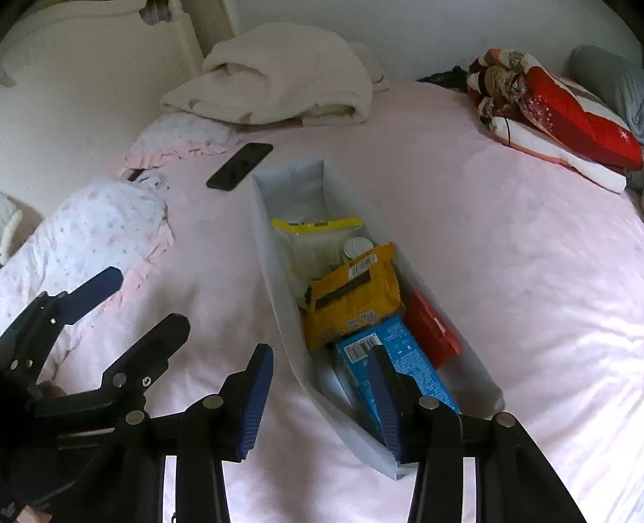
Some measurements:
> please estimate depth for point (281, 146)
Approximately 0.580 m.
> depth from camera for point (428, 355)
Approximately 0.193 m.
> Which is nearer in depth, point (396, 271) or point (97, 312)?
Point (396, 271).
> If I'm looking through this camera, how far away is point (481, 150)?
Approximately 0.486 m.
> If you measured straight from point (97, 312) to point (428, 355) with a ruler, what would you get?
Approximately 0.527 m.
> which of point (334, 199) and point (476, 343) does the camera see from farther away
Point (334, 199).
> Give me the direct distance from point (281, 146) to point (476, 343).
Approximately 0.554 m.
